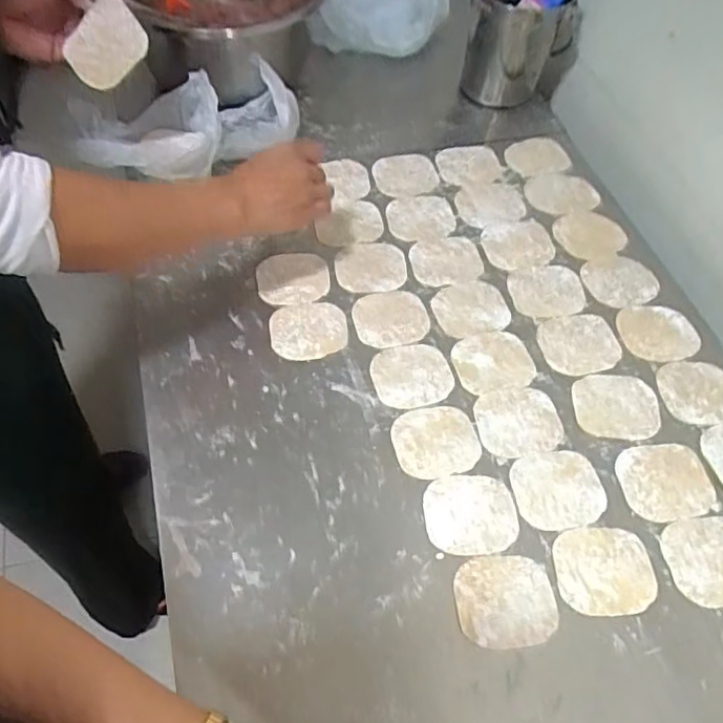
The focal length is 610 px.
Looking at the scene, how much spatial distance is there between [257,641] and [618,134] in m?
0.89

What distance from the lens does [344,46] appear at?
3.409ft

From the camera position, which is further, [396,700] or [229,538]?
[229,538]

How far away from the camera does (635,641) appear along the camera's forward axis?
1.619 feet

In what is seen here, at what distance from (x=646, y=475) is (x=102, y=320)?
144.5 centimetres

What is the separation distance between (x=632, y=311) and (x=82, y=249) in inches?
22.46

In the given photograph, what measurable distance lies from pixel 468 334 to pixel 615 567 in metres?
0.28

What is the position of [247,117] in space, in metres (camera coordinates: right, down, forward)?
(-0.163, -0.333, 0.889)

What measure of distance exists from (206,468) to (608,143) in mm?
797

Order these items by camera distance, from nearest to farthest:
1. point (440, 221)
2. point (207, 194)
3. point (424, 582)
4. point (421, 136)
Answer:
point (424, 582) < point (207, 194) < point (440, 221) < point (421, 136)

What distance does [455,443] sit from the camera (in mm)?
596

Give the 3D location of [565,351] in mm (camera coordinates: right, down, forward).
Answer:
(208, -6, 672)

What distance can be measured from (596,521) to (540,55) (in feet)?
2.07

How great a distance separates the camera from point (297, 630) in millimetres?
475

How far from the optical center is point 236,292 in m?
0.71

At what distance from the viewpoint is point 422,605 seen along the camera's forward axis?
0.49 metres

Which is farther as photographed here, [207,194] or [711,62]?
[711,62]

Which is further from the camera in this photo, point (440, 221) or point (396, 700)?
point (440, 221)

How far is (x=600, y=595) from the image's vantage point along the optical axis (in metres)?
0.52

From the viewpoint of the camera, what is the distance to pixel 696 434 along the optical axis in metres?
0.62

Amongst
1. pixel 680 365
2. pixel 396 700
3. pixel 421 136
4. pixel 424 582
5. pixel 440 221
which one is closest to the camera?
pixel 396 700

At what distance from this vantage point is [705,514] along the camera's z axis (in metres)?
0.57

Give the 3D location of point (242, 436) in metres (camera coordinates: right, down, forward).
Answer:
(-0.116, 0.073, 0.581)
